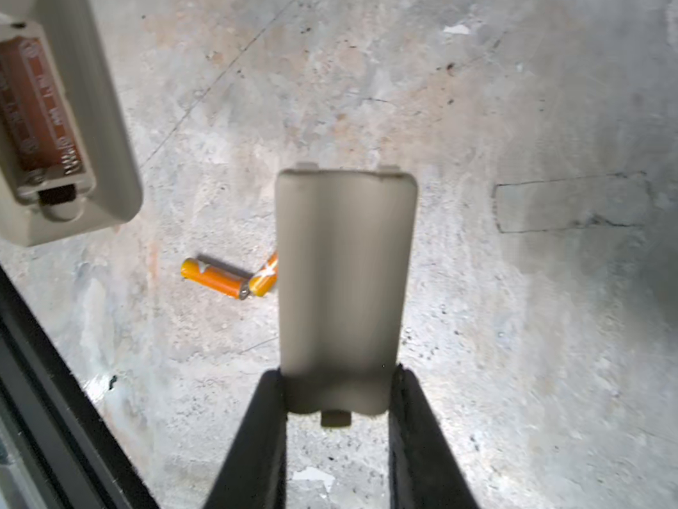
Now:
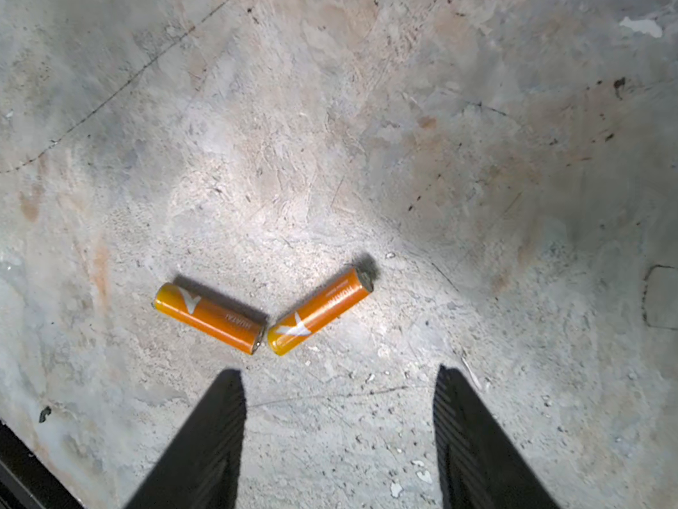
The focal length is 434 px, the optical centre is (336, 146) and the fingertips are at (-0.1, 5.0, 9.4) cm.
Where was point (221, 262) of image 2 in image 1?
[224, 239]
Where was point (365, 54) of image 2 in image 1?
[303, 82]
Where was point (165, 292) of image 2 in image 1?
[187, 263]
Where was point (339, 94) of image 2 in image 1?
[289, 110]
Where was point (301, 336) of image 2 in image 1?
[271, 277]
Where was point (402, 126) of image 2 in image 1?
[327, 122]
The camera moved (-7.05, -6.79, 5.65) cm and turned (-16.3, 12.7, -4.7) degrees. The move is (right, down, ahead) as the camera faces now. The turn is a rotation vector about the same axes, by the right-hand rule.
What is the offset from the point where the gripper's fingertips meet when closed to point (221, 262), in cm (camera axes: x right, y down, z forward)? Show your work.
In image 1: (224, 239)
Lens distortion: small
Corrected for the turn = (224, 239) rotated by (16.3, -12.7, 4.7) degrees = (113, 102)
Shift in y = 102 - 262 = -160 px
Pixels from centre = 102 - 146 = -44 px
Depth = (focal length × move down - pixels from centre × move ahead) / shift = (434 × (-6.79) - (-44) × 5.65) / (-160) = (-2946.86 - (-248.6)) / (-160) = -2698.26 / (-160) = 16.9 cm
Right of the camera ≈ -4.5 cm
Down from the camera ≈ 4.3 cm
Offset = (right, down, depth) - fingertips = (-4.5, 4.3, 16.9) - (-0.1, 5.0, 9.4) = (-4.4, -0.7, 7.5) cm
Between the fingers? no
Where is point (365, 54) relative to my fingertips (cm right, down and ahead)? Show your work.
In image 1: (303, 82)
Lens distortion: small
Corrected for the turn = (303, 82) rotated by (16.3, -12.7, 4.7) degrees = (206, -67)
Shift in x = 206 - 365 = -159 px
Pixels from centre = 206 - 336 = -130 px
Depth = (focal length × move right - pixels from centre × move ahead) / shift = (434 × (-7.05) - (-130) × 5.65) / (-159) = (-3059.7 - (-734.5)) / (-159) = -2325.2 / (-159) = 14.6 cm
Right of the camera ≈ 1.0 cm
Down from the camera ≈ -2.9 cm
Offset = (right, down, depth) - fingertips = (1.0, -2.9, 14.6) - (-0.1, 5.0, 9.4) = (1.1, -7.9, 5.2) cm
Between the fingers? no
